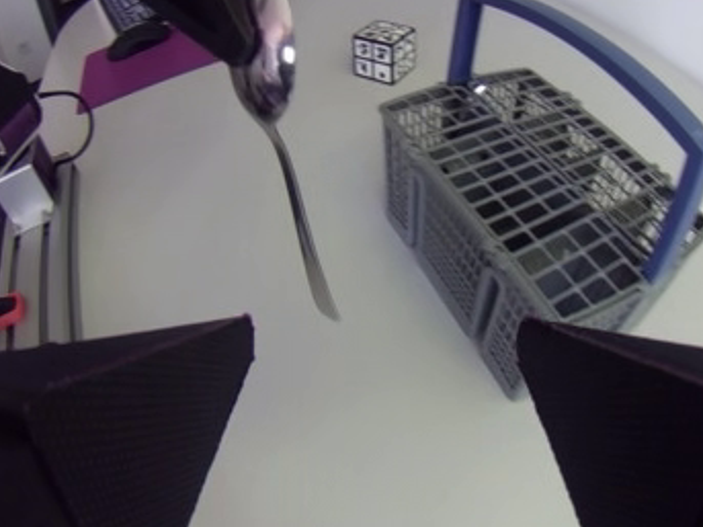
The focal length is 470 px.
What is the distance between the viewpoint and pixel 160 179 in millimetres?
486

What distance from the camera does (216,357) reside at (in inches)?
3.56

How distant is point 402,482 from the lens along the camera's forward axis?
28.3cm

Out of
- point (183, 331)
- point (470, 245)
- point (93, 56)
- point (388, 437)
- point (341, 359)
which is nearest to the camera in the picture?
point (183, 331)

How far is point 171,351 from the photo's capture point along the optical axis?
7.3cm

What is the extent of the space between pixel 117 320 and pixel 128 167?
0.219 m

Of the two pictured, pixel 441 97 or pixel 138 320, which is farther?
pixel 138 320

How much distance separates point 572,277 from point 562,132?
13.5 centimetres

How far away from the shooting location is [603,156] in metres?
0.285

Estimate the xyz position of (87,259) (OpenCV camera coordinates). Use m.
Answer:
(-0.270, 0.003, 0.423)

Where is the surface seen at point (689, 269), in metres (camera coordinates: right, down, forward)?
(0.314, 0.015, 0.354)

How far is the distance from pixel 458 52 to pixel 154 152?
14.87 inches

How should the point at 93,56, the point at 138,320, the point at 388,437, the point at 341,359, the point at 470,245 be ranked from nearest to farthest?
the point at 470,245, the point at 388,437, the point at 341,359, the point at 138,320, the point at 93,56

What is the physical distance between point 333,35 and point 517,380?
0.595 metres

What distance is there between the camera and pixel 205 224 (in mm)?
439

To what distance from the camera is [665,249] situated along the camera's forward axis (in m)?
0.200

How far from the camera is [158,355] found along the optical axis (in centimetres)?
6.9

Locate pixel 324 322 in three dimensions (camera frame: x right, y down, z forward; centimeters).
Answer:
(-2.1, 4.7, 36.4)

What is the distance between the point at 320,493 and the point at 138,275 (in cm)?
25.5

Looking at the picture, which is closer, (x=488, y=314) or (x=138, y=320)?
(x=488, y=314)

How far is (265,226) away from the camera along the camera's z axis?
0.431 meters

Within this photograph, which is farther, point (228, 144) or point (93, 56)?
point (93, 56)

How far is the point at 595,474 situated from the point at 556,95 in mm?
343
